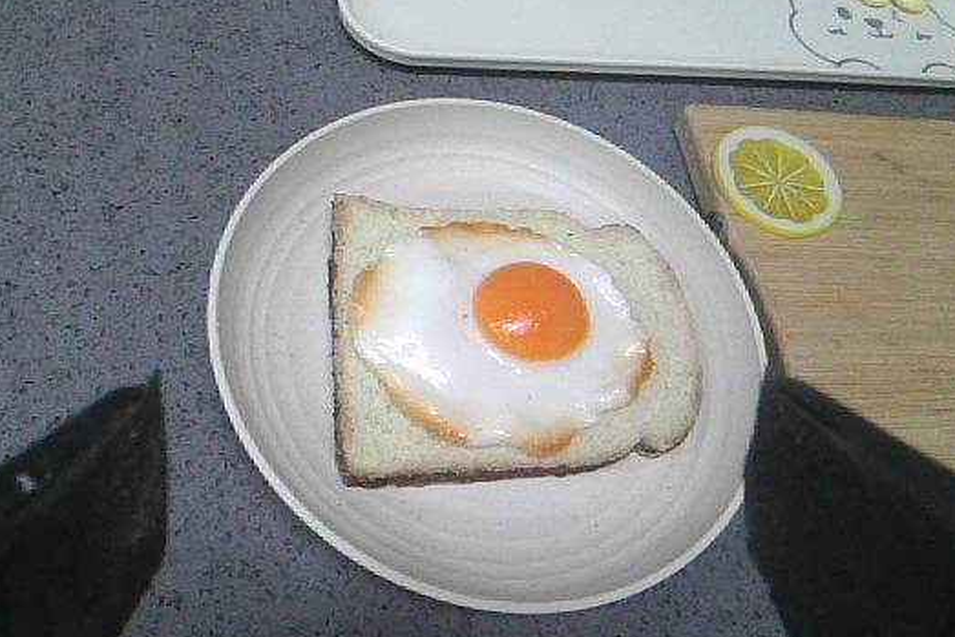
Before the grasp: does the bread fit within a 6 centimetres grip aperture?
No

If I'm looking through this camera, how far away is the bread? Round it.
Maybe 28 centimetres.

